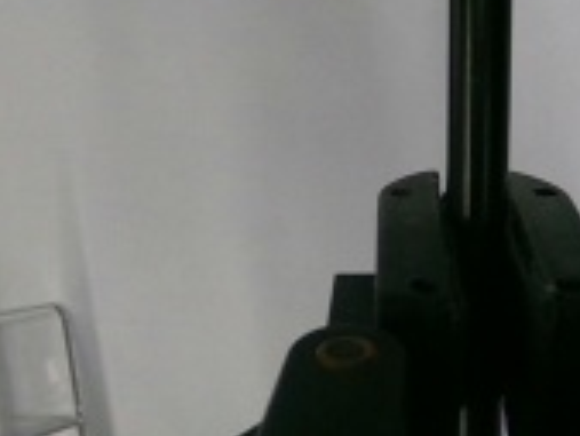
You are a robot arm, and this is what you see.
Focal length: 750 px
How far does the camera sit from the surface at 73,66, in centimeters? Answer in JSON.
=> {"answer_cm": 27.0}
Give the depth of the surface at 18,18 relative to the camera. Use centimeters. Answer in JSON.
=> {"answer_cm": 29.0}
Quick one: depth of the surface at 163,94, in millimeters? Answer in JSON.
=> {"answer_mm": 241}
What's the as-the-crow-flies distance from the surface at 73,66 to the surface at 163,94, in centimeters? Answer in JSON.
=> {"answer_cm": 4.7}
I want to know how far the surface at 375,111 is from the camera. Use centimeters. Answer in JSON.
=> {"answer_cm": 18.8}
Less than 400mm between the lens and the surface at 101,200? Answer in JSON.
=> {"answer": true}
